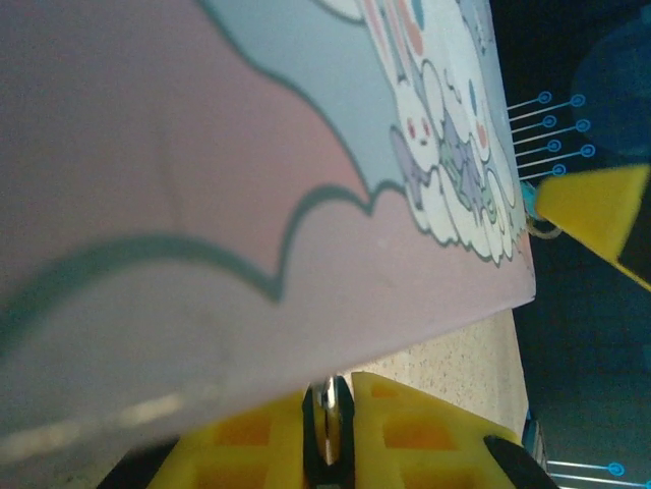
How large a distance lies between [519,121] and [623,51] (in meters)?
0.147

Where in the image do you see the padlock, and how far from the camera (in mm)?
(326,411), 71 mm

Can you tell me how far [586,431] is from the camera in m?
0.566

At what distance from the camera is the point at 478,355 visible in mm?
355

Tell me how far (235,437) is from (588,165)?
642 millimetres

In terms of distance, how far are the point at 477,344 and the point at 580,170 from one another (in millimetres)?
362

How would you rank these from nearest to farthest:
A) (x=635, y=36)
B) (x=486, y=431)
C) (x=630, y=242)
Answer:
(x=486, y=431)
(x=630, y=242)
(x=635, y=36)

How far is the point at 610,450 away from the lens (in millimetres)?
551

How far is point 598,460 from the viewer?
0.559 meters

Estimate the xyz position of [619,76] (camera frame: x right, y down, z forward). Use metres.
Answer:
(0.401, -0.227, 0.534)

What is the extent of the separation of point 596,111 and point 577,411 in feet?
1.408

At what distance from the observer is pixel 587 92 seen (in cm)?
55.3

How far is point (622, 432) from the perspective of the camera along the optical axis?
54.4cm

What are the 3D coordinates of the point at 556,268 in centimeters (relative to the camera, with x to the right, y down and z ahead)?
(34.2, 3.6, 58.0)

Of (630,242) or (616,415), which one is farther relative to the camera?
(616,415)

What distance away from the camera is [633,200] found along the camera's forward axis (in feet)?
0.457

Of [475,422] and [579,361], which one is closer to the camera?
[475,422]

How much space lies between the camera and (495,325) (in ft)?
1.440
